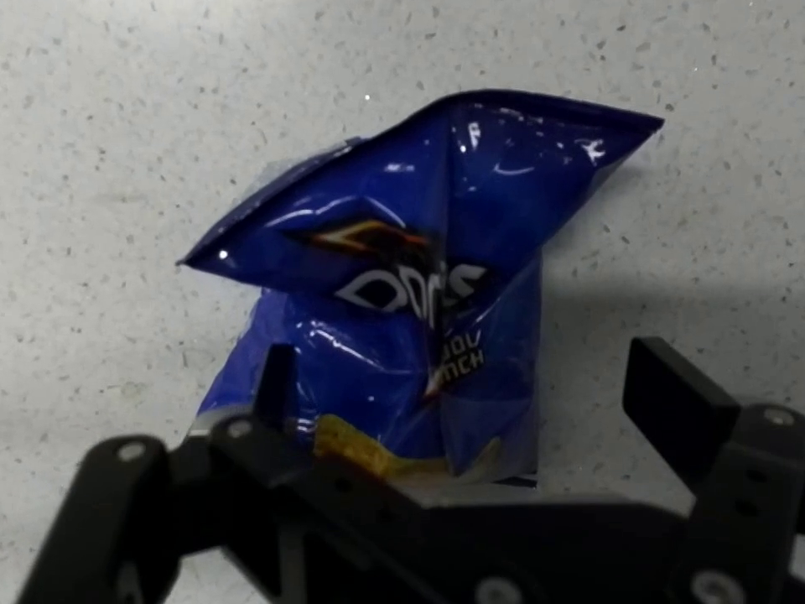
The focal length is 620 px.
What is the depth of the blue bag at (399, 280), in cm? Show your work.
Real span ≈ 9.4 cm
Opposite edges: (361, 452), (441, 98)
Span in pixels = √((441 - 361)² + (452 - 98)²) = 363 px
Distance from the camera = focal length × real span / span in pixels = 620 × 9.4 / 363 = 16.1 cm
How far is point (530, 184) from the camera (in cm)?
16.0
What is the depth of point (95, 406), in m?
0.229
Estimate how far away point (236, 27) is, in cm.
19.9
